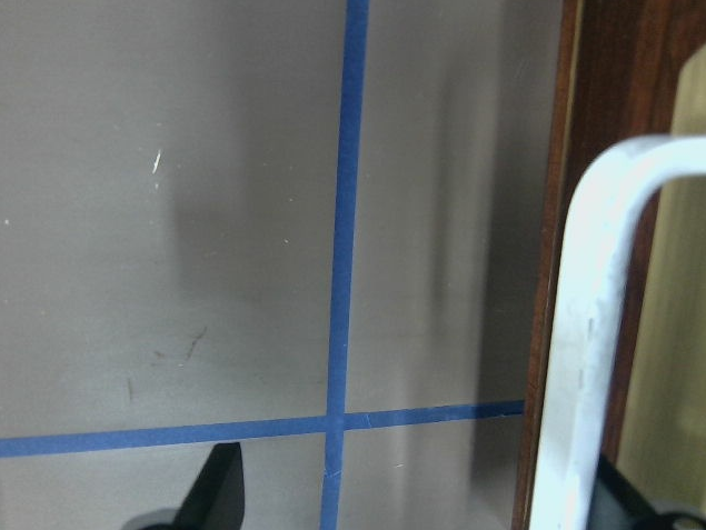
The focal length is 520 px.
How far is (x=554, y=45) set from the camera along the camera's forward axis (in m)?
0.252

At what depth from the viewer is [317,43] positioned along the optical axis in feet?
0.738

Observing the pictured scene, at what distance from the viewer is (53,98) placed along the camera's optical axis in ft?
0.676

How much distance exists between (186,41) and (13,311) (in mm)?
137

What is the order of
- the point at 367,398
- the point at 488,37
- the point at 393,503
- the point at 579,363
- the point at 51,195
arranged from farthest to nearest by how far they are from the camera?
1. the point at 393,503
2. the point at 367,398
3. the point at 488,37
4. the point at 51,195
5. the point at 579,363

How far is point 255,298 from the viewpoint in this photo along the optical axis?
0.815 ft

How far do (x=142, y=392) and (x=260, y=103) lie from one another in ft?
0.481

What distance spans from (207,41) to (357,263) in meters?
0.119

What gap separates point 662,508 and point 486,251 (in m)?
0.137

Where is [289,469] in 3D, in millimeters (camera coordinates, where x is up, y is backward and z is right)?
(-111, -278, -34)

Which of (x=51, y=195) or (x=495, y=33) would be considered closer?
(x=51, y=195)

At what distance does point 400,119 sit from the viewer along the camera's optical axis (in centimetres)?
24.3

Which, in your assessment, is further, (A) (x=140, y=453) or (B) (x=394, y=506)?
(B) (x=394, y=506)

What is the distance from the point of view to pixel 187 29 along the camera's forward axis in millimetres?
211

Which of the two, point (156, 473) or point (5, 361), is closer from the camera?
point (5, 361)

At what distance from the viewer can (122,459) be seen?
254 mm

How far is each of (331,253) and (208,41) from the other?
0.107m

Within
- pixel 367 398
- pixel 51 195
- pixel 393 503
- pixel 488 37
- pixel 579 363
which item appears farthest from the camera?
pixel 393 503

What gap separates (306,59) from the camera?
0.740 feet

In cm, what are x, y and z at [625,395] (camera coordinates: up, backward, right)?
(-4.9, -19.4, 10.3)

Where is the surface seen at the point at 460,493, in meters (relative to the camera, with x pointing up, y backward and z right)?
(-0.139, -0.313, 0.066)

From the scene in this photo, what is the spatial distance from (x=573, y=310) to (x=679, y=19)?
0.135m

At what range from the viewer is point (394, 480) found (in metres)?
0.298
